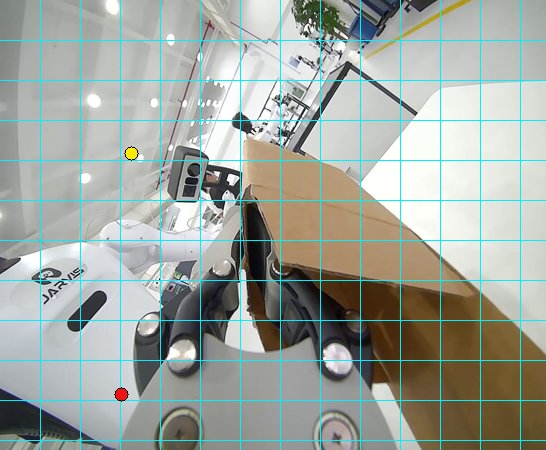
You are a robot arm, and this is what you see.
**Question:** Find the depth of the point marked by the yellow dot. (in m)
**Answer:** 4.993 m.

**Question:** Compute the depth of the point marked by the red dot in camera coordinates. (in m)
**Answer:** 0.281 m.

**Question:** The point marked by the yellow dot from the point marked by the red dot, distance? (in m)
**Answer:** 5.876 m.

